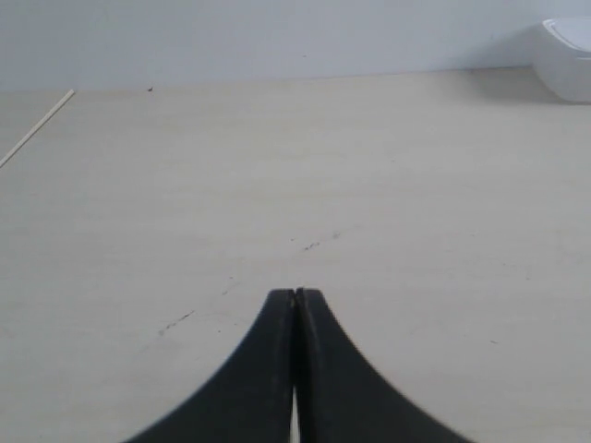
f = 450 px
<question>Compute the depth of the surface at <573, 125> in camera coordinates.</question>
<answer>502 millimeters</answer>
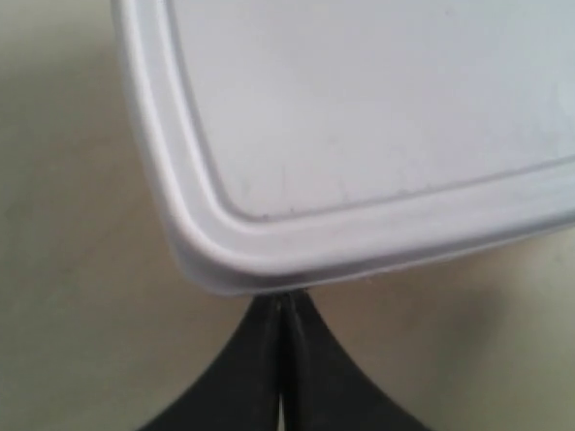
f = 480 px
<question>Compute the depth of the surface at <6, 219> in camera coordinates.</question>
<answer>170 millimeters</answer>
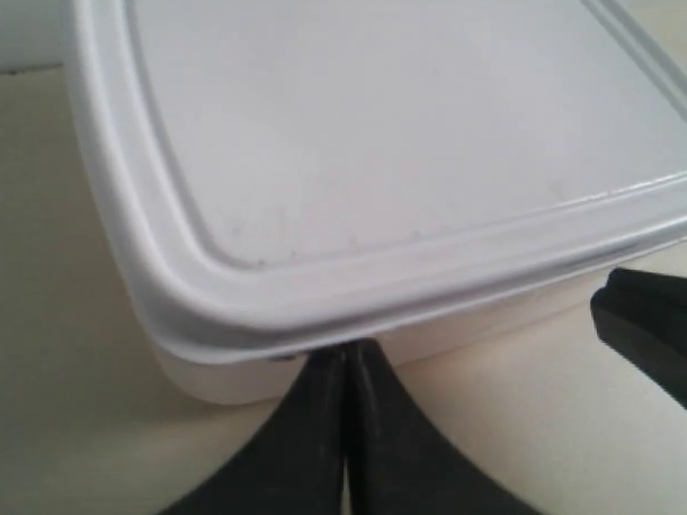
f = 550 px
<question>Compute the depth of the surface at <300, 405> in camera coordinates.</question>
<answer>89 millimeters</answer>
